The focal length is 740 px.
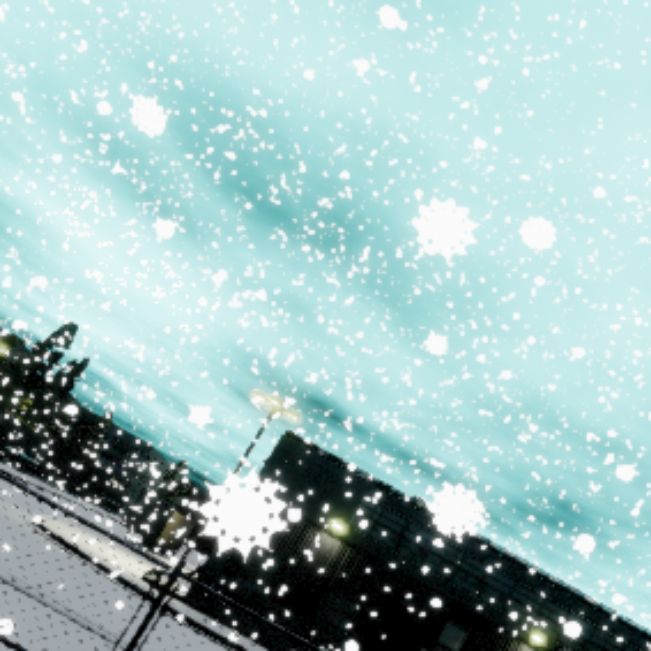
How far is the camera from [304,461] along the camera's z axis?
29961 mm

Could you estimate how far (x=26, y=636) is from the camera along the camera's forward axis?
10087mm

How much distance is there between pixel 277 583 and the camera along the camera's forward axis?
28180 millimetres

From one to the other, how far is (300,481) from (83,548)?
28.5 feet

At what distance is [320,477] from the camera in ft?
97.6

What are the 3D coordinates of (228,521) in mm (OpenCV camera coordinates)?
(-204, 429, 1563)

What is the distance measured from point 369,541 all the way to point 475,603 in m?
5.06

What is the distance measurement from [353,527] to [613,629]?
463 inches

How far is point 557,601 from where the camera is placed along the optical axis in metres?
28.4

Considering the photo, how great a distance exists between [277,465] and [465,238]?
2853cm

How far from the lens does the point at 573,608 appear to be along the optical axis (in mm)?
28314

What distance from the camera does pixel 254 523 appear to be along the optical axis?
1.57 meters

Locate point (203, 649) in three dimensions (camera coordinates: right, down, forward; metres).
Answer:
(-3.44, 9.27, 20.04)

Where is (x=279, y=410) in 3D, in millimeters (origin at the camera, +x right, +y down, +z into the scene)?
(-2139, 4460, 36582)

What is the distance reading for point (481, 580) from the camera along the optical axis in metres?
28.7

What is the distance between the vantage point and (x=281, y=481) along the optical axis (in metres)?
29.6
